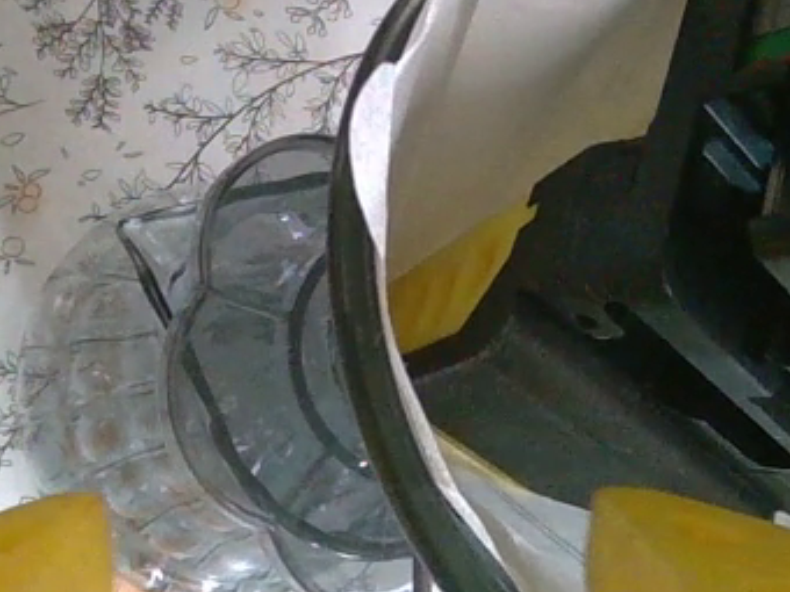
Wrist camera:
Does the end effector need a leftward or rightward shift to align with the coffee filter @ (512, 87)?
Right.
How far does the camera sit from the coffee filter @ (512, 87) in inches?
5 in.
